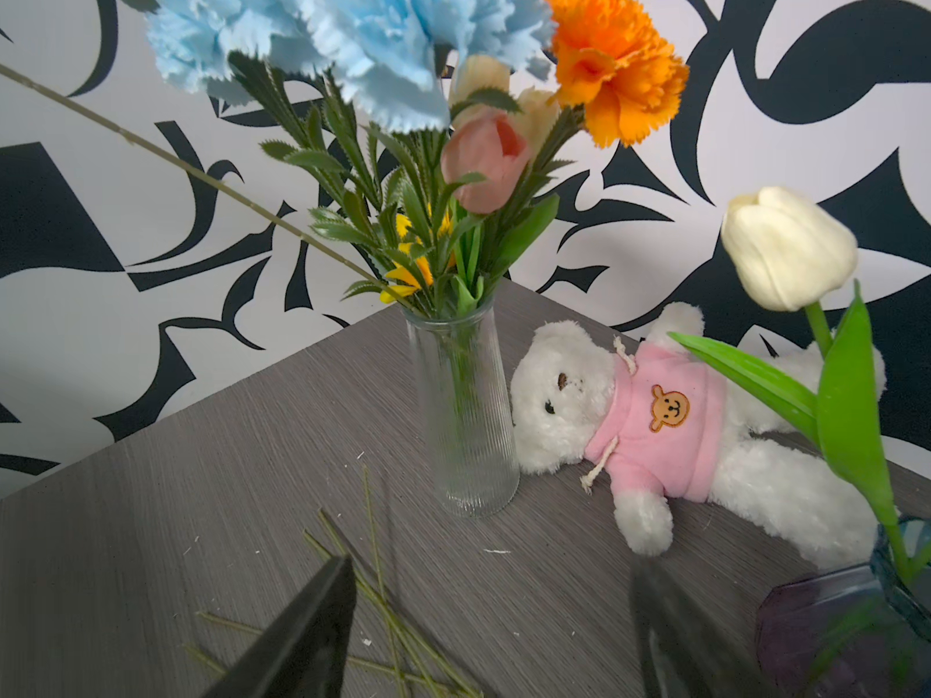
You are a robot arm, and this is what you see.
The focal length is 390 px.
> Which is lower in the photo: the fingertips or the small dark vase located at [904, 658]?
the small dark vase located at [904, 658]
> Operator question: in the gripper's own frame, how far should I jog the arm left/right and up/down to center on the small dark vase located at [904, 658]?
right 17.5 cm; down 10.3 cm
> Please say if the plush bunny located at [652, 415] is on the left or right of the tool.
right
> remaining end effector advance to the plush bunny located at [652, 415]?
roughly 21.9 cm
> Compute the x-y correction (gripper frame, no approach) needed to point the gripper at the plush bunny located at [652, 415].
right 12.2 cm; down 11.0 cm
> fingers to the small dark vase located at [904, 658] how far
roughly 20.7 cm
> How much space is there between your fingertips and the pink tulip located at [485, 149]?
roughly 14.5 cm
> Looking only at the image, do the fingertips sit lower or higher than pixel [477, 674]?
higher
